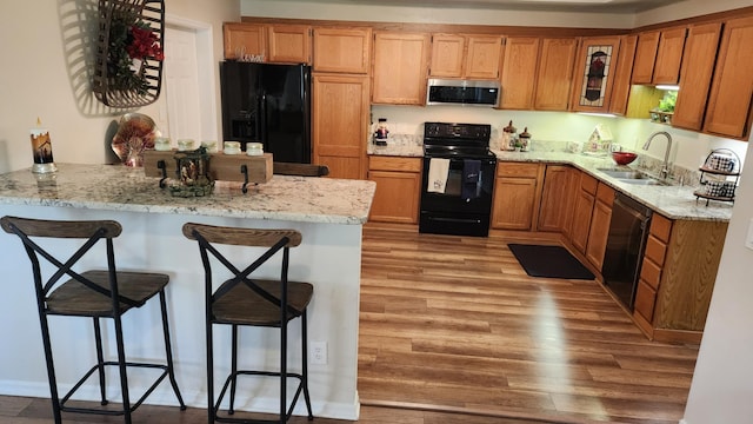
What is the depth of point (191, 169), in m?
2.162
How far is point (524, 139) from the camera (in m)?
5.484
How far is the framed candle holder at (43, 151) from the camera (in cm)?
238.7
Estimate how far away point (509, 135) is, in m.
5.461
